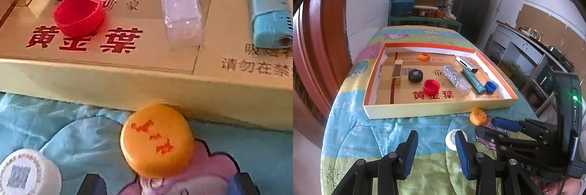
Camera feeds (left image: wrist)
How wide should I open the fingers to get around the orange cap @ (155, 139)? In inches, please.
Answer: Close to 1.2 inches.
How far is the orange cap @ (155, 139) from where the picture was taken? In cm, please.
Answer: Estimated at 13.3 centimeters.
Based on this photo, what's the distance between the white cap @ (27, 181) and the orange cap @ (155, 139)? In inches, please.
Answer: Estimated: 2.3 inches.
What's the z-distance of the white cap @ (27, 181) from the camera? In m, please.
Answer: Maybe 0.130 meters.
